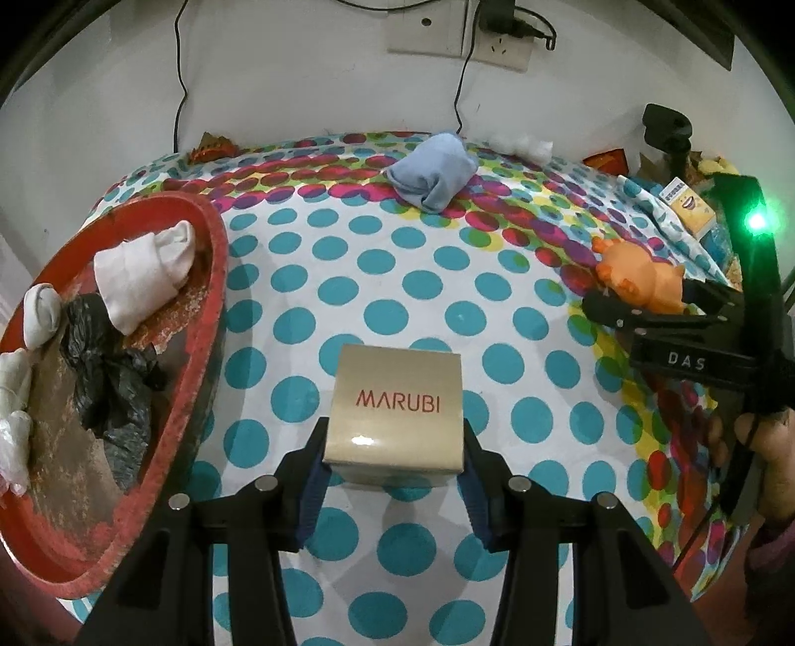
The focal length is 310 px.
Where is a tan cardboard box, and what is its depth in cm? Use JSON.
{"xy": [398, 405], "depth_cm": 9.2}
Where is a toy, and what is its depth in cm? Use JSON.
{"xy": [639, 279], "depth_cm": 15.0}
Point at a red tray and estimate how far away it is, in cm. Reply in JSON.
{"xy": [209, 318], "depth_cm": 11.7}
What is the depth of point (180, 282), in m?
0.16
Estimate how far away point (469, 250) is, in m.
0.20
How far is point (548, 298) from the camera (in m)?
0.18
